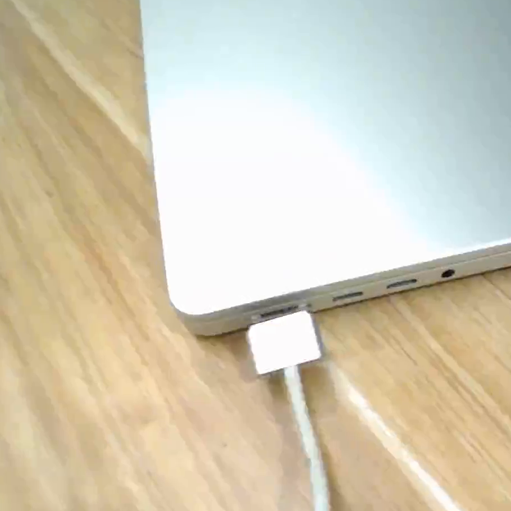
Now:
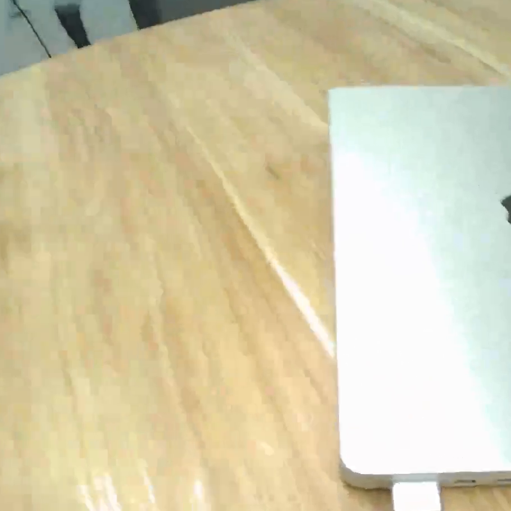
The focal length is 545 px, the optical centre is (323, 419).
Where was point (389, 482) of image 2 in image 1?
[244, 319]
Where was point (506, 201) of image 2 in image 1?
out of view
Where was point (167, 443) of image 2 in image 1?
out of view
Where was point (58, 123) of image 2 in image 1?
out of view
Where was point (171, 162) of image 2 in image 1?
out of view
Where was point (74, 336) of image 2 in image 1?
out of view
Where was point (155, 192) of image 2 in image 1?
out of view
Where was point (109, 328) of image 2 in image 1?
out of view
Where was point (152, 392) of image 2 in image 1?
out of view
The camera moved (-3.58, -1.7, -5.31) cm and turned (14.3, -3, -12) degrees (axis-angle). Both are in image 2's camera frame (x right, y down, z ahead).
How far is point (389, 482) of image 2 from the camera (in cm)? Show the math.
Match in image 1: (244, 319)
Lens distortion: small
With the camera's turn undone = (244, 319) rotated by (-14.3, 3, 12) degrees = (282, 444)
Disparity in x = 282 − 389 = -107 px
Pixels from centre = 282 − 323 = -41 px
Depth = (focal length × move right − pixels from centre × move ahead) / disparity = (545 × (-3.58) − (-41) × (-5.31)) / (-107) = (-1951.1 − 217.71) / (-107) = -2168.81 / (-107) = 20.3 cm
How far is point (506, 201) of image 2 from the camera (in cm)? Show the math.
Match in image 1: out of view, so can't triangulate
Depth by eye ≈ 28.6 cm
